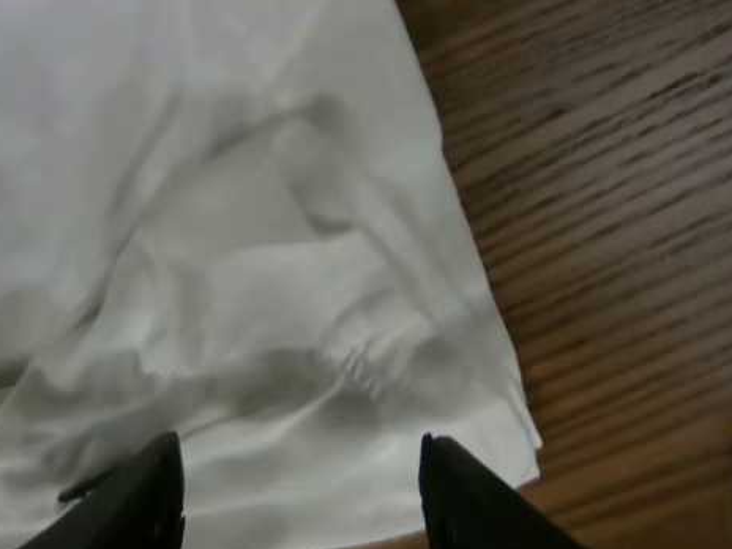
| the spot at (666,109) camera range (inches) | 4.2 |
| the spot at (502,19) depth value (inches) | 3.6 |
| distant one of the spot at (403,22), the spot at (516,294) | spot at (516,294) |
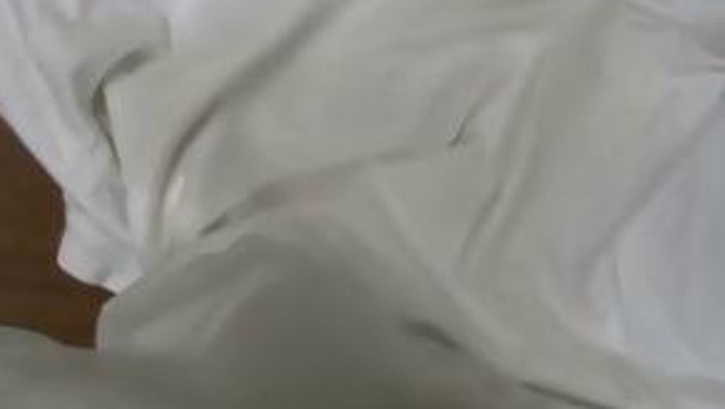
| the spot at (372,173) camera range (inches) | 12.9 |
| the spot at (247,243) depth value (inches) | 12.2 |
| distant one of the spot at (489,250), the spot at (118,153) | spot at (489,250) |
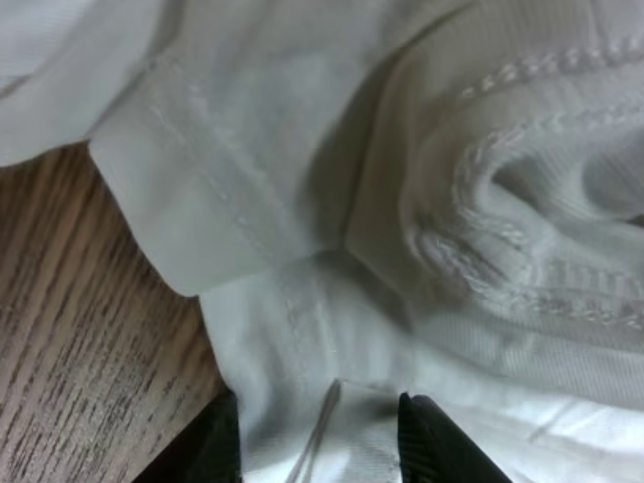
| the spot at (37,210) camera range (inches) | 3.3 |
| the spot at (332,177) depth value (inches) | 2.7 |
